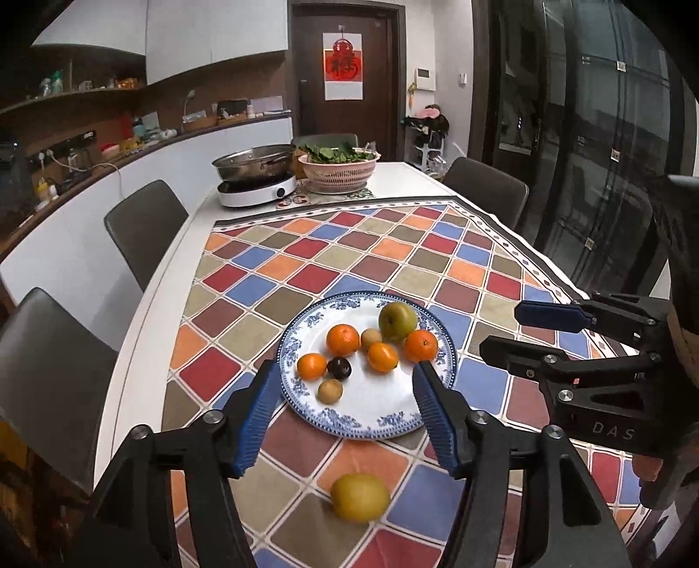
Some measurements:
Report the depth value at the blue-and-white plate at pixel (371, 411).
10.3 in
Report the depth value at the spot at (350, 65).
64.4 in
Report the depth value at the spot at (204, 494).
1.9 in
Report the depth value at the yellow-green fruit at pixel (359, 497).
6.5 in
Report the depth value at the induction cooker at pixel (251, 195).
26.3 in
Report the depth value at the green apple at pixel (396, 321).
12.4 in
